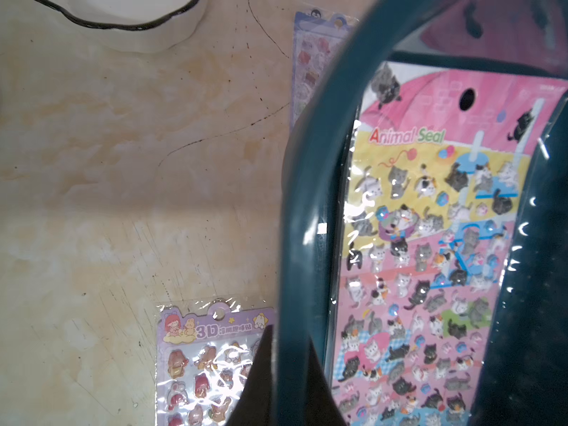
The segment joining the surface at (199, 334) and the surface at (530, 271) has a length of 23 cm.
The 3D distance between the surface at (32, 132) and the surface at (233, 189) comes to 15 cm.
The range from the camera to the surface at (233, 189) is 21 cm.
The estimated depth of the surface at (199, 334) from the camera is 19 cm.
